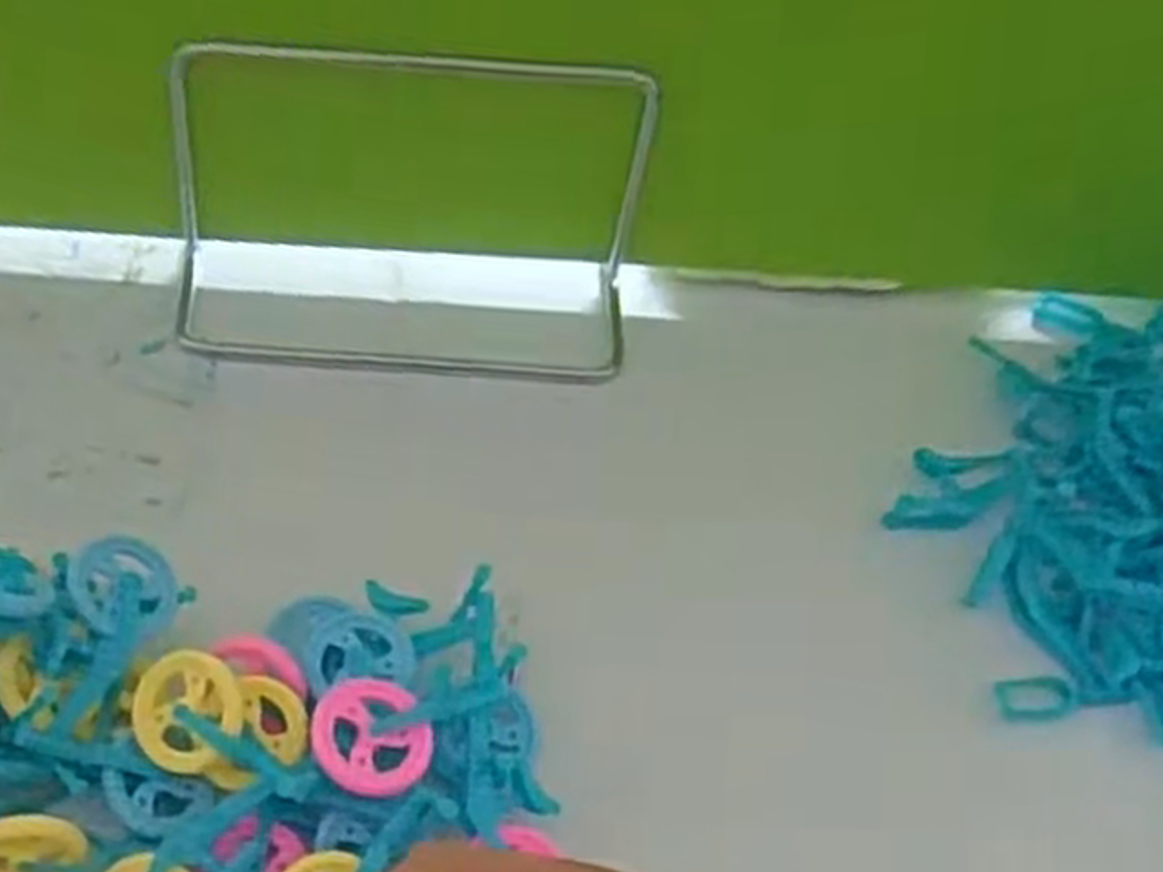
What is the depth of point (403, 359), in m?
0.415
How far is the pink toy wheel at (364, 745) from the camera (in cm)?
34.2
